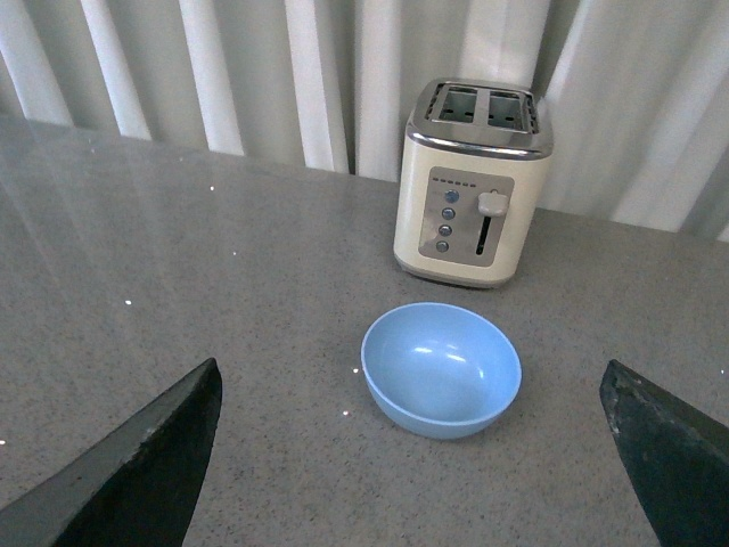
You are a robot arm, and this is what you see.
The spot at pixel x=163, y=250 and the spot at pixel x=686, y=514: distance?
A) 15 inches B) 25 inches C) 5 inches D) 9 inches
-> B) 25 inches
Seen from the camera, which is farther off, the spot at pixel x=239, y=176 or the spot at pixel x=313, y=442?
A) the spot at pixel x=313, y=442 B) the spot at pixel x=239, y=176
-> B) the spot at pixel x=239, y=176
Where along the depth axis is the spot at pixel x=399, y=33, counting from the camera?
A) 4 inches B) 14 inches C) 8 inches D) 25 inches
-> D) 25 inches
The spot at pixel x=387, y=427 nearer to the lens than the spot at pixel x=686, y=514?
A) No B) Yes
-> A) No
Is the gap between the camera and the spot at pixel x=396, y=259 smaller than 37 inches?
A) No B) Yes
-> B) Yes
Q: distance between the spot at pixel x=239, y=176 and the spot at pixel x=313, y=442?
A) 5 inches B) 8 inches C) 22 inches D) 13 inches
-> C) 22 inches
From the camera, how far is the spot at pixel x=163, y=250?
A) 11 inches B) 24 inches
-> B) 24 inches
